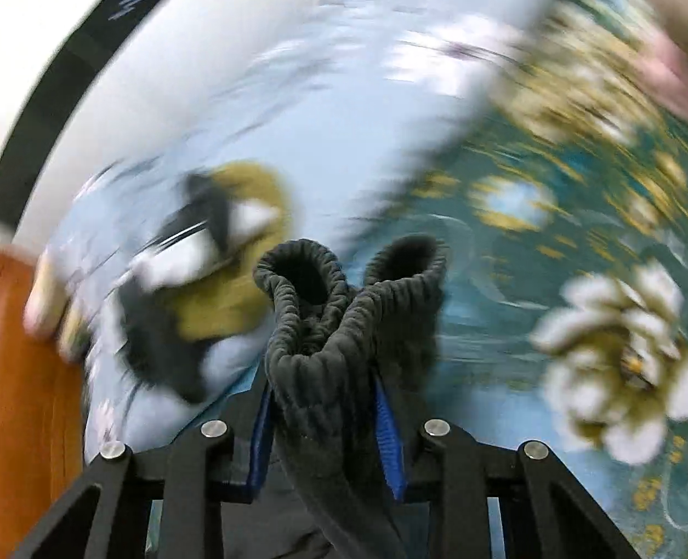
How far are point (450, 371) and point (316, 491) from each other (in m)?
0.186

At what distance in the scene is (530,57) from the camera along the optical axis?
0.341 m

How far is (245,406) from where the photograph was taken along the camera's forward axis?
3.36 inches

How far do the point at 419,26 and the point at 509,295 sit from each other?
45.2 centimetres

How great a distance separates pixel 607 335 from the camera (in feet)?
0.654

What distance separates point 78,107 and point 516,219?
1.721m

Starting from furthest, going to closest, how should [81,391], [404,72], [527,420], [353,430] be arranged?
[81,391]
[404,72]
[527,420]
[353,430]

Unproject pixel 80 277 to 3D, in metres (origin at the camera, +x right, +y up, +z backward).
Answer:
(-0.743, 0.005, -0.742)

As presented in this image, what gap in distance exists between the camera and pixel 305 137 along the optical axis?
0.502 metres

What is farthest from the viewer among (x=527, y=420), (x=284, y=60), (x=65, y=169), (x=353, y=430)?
(x=65, y=169)

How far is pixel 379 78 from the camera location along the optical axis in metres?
0.436

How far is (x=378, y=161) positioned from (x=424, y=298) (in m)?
0.294

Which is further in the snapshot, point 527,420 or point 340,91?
point 340,91

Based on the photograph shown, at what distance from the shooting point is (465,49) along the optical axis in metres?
0.352

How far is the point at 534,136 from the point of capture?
304mm

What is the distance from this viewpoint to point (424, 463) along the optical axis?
6.8 cm

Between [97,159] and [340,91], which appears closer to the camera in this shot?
[340,91]

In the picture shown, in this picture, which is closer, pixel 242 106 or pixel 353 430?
pixel 353 430

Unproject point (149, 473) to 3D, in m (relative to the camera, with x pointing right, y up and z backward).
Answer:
(-0.044, -0.045, -0.059)

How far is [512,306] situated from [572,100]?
0.856ft

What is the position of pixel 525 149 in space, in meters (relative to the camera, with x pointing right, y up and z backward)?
(0.197, 0.138, -0.306)

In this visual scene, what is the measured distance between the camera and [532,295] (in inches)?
9.95

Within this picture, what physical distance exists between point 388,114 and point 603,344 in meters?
0.352
